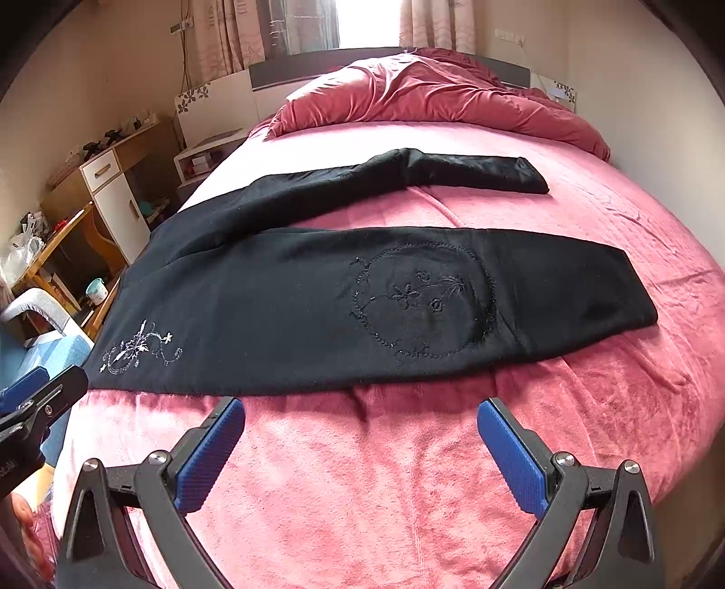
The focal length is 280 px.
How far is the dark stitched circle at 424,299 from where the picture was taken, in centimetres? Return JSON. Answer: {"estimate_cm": 26.7}
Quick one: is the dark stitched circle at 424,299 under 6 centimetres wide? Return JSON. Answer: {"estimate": false}
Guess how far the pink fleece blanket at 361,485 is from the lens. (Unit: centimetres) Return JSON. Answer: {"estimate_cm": 17.6}
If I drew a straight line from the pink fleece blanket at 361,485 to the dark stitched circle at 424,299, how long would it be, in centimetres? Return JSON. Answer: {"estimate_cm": 17.7}
